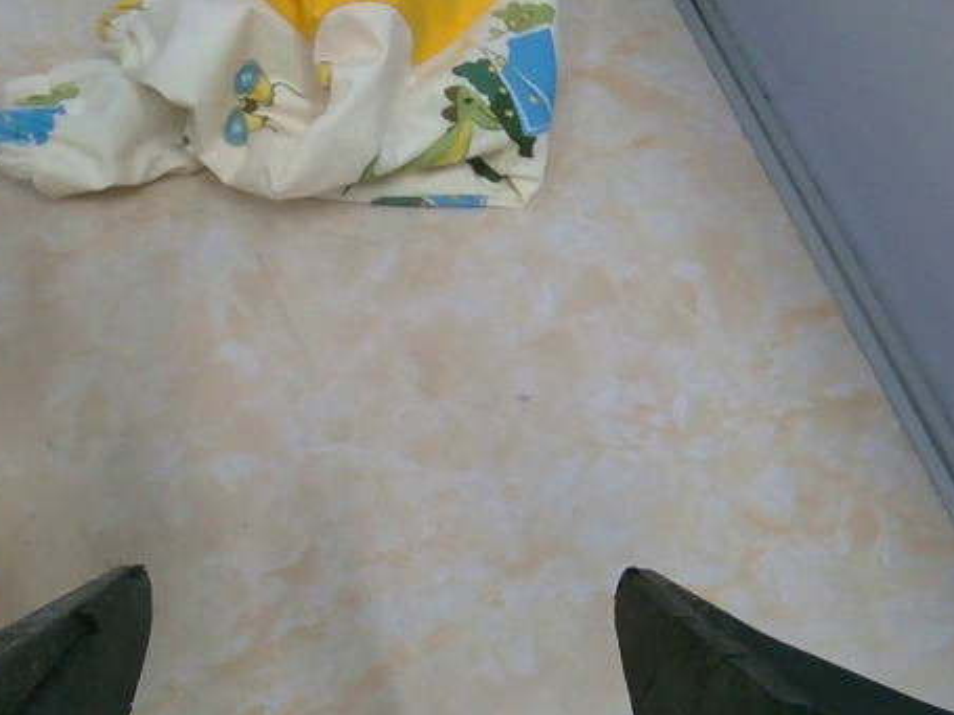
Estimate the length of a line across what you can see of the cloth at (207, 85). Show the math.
Real span ≈ 28.5 cm
Endpoints: (9, 85), (556, 85)
Span in pixels = 556 − 9 = 547 px
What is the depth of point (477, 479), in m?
0.370
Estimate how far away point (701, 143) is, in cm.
44.9
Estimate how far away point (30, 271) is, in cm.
40.8
